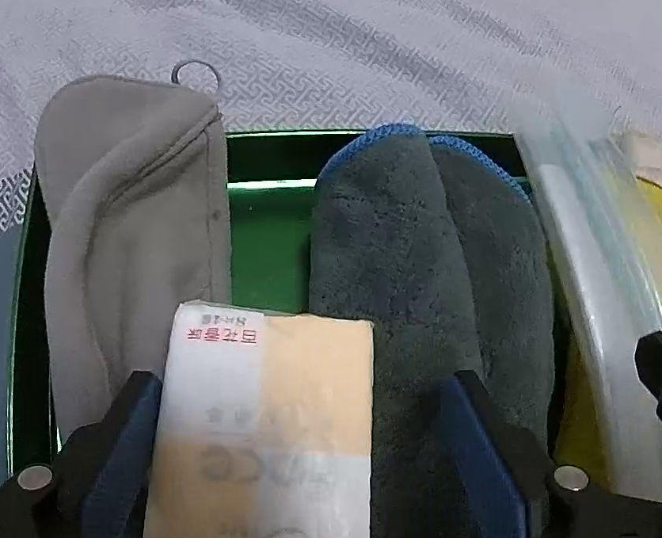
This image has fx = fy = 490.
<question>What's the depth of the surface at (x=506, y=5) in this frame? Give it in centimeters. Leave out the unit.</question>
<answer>32.1</answer>
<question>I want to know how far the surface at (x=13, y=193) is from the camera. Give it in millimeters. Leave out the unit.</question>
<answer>175</answer>
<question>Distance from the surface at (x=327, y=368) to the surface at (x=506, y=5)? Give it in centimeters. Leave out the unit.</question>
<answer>33.5</answer>
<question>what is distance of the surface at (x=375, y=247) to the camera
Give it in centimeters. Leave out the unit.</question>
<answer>14.6</answer>
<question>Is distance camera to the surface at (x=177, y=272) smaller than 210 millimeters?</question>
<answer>Yes</answer>
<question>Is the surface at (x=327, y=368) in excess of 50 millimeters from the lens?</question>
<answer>Yes</answer>
